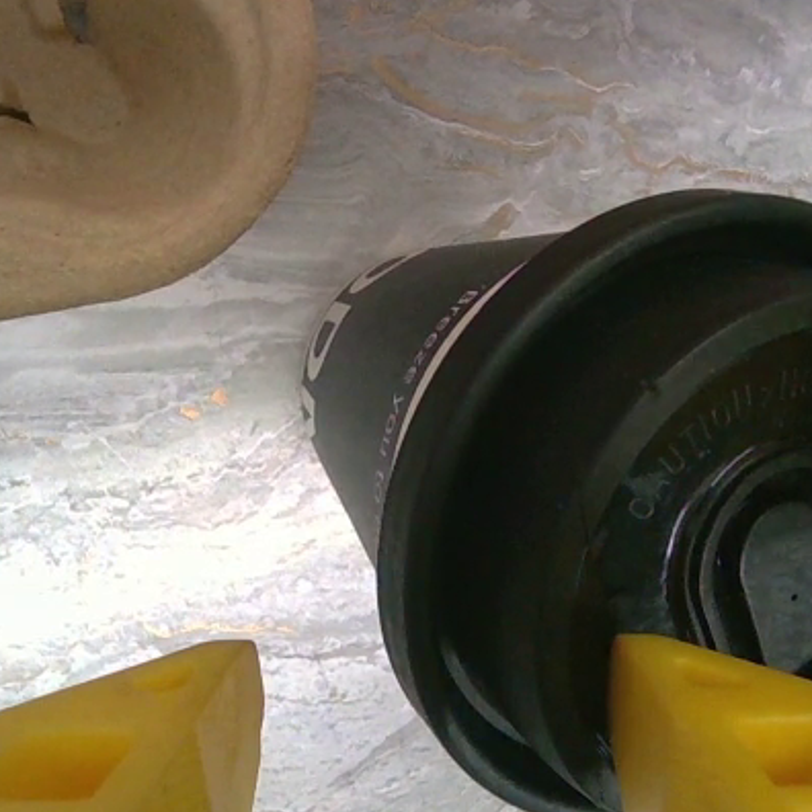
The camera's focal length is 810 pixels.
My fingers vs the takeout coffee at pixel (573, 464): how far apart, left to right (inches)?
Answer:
right by 0.6
